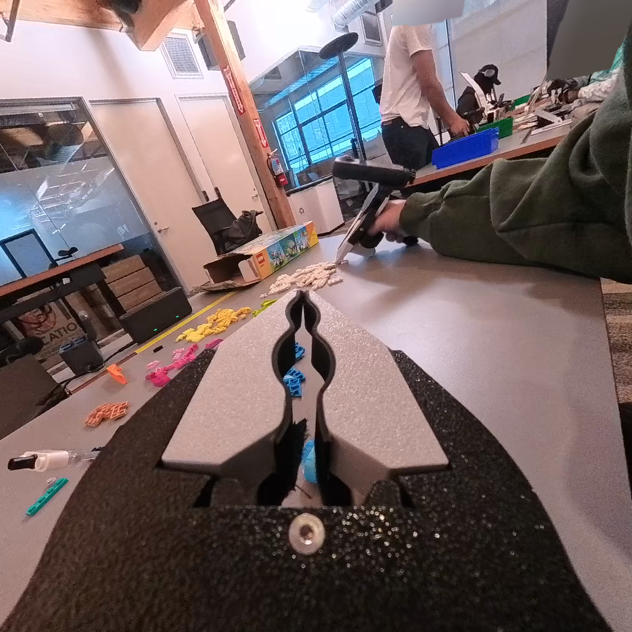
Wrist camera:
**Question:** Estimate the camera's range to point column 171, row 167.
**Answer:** About 411.5 cm.

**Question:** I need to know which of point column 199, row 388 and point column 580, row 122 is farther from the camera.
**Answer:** Point column 580, row 122.

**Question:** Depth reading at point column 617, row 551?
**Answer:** About 11.9 cm.

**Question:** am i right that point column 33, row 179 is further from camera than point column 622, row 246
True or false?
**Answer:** True.

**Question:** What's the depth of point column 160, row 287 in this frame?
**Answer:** About 405.5 cm.

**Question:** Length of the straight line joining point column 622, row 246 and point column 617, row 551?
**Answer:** About 24.5 cm.

